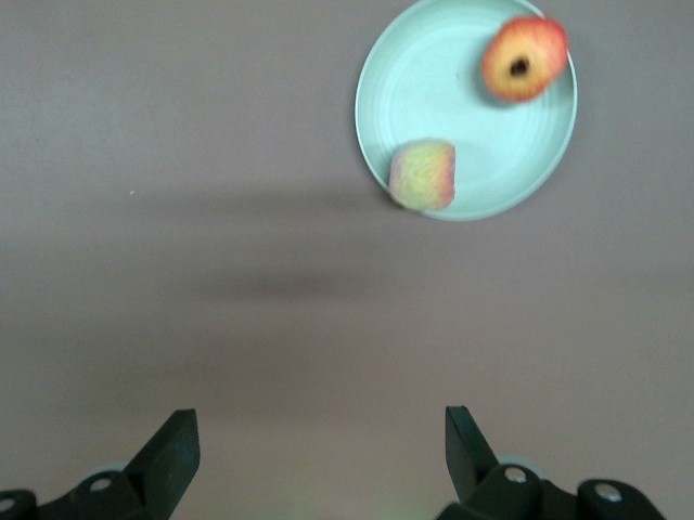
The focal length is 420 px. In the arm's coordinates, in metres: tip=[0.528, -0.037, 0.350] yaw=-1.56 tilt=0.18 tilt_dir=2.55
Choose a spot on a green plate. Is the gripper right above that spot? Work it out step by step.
Green plate: pixel (420, 89)
Going straight down, the gripper lands at: (367, 236)
Gap right in the image ≈ 0.057 m
Gap up in the image ≈ 0.162 m
Image right, in the arm's axes = (cos(yaw), sin(yaw)) = (cos(-1.56), sin(-1.56)) = (0.011, -1.000)
Image up, in the arm's axes = (-sin(yaw), cos(yaw)) = (1.000, 0.011)
Move = gap right × image right + gap up × image up = 0.057 × (0.011, -1.000) + 0.162 × (1.000, 0.011) = (0.163, -0.055) m
Target = tip + move = (0.528, -0.037) + (0.163, -0.055) = (0.691, -0.092) m
Length of the move = √(0.163² + (-0.055)²) = 0.172 m
Lined up (within 0.02 m)? 0.172 ≥ 0.02, so no
